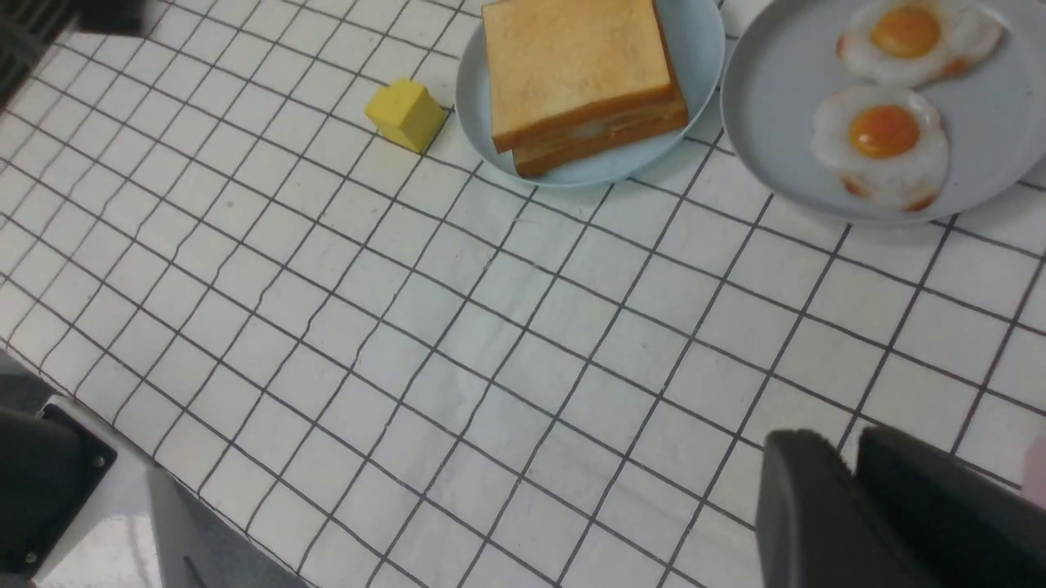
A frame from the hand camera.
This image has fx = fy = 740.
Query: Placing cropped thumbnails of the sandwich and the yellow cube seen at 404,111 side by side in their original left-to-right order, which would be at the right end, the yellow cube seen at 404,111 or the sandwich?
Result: the sandwich
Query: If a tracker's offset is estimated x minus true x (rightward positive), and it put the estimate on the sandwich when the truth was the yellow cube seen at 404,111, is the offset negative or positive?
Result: positive
